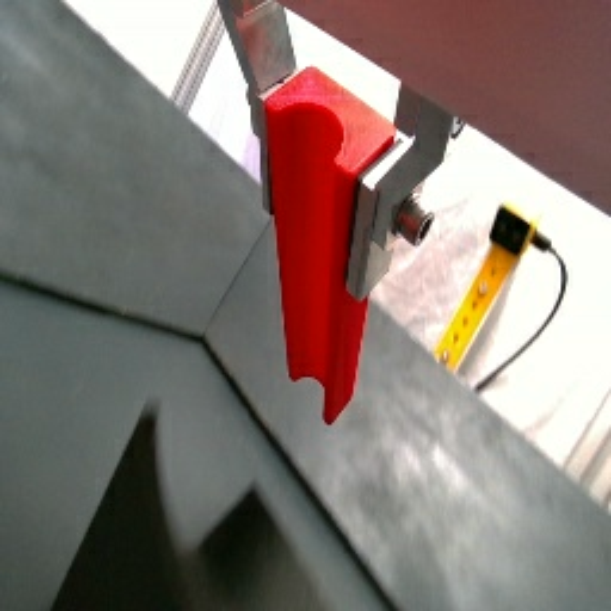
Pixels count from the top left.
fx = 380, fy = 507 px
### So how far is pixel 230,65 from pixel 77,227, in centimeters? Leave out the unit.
64.7

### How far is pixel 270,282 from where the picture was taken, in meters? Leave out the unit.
0.504

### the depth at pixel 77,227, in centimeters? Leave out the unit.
32.8

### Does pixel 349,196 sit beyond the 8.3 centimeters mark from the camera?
yes

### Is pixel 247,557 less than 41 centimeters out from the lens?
yes

